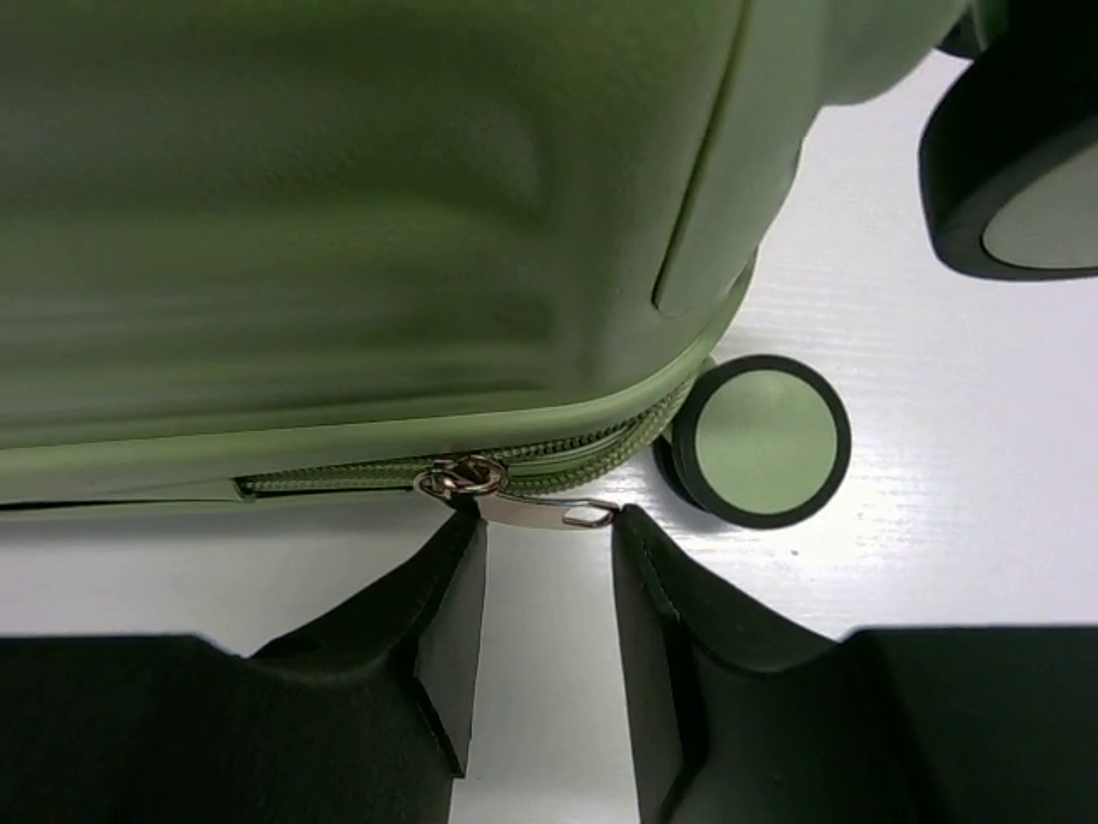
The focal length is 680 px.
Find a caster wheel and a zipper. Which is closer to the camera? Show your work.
Caster wheel: pixel (757, 450), depth ≈ 20.9 cm
Zipper: pixel (546, 467), depth ≈ 13.5 cm
Depths: 13.5 < 20.9
Closer: zipper
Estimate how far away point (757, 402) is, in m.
0.211
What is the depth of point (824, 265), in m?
0.269
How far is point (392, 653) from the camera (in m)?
0.071
